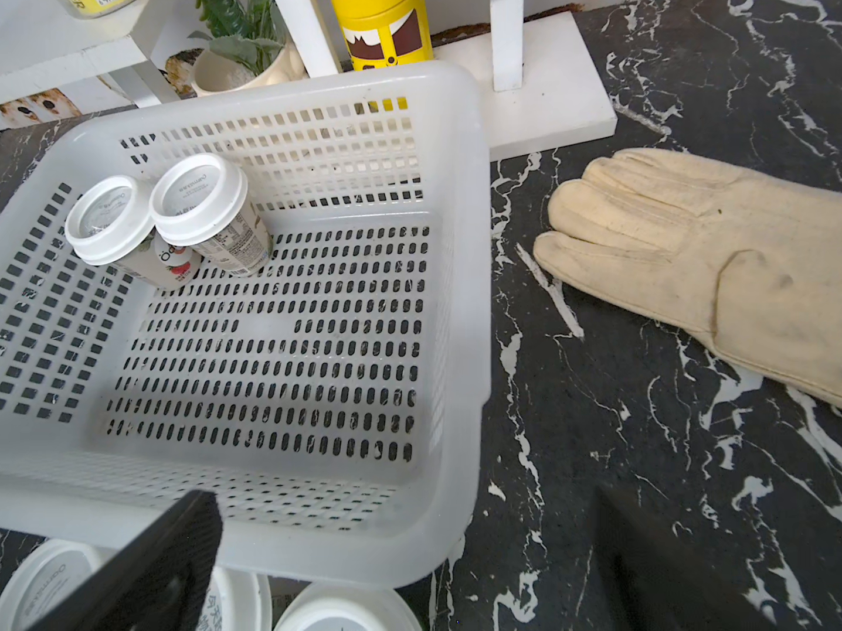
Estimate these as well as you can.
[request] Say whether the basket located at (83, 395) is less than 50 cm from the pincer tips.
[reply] Yes.
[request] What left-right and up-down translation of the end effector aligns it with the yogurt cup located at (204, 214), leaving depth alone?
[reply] I'd say 14.0 cm left and 0.6 cm up.
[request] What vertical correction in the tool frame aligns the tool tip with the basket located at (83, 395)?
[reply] Go 12.5 cm down.
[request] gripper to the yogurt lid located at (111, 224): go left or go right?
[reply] That's left.
